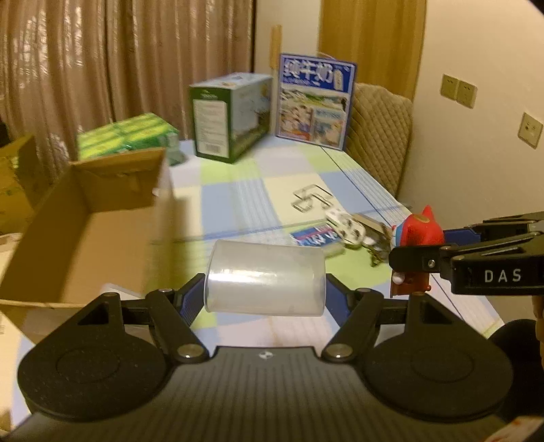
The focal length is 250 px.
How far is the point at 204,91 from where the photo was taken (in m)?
0.554

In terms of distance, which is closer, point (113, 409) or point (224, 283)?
point (113, 409)

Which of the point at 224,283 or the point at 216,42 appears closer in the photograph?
the point at 224,283

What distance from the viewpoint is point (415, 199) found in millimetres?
1025

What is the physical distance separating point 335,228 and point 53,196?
1.643ft

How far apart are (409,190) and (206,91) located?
3.199ft

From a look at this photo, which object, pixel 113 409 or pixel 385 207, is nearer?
pixel 113 409

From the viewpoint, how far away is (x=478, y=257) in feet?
0.304

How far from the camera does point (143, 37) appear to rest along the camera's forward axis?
3.516 feet

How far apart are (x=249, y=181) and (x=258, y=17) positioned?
3.899 feet

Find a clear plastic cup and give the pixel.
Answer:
(265, 277)

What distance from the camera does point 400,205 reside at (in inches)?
21.59

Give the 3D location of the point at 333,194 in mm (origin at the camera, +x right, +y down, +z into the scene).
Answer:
(155, -49, 566)

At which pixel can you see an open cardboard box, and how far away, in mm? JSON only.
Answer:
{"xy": [85, 224], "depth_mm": 438}

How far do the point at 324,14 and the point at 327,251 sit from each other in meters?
0.743

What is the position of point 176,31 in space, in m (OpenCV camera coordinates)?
(-0.512, -1.059, 1.108)

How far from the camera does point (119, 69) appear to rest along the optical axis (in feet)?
3.547

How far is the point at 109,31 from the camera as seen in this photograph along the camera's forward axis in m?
0.926

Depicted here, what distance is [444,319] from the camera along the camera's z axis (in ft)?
0.219
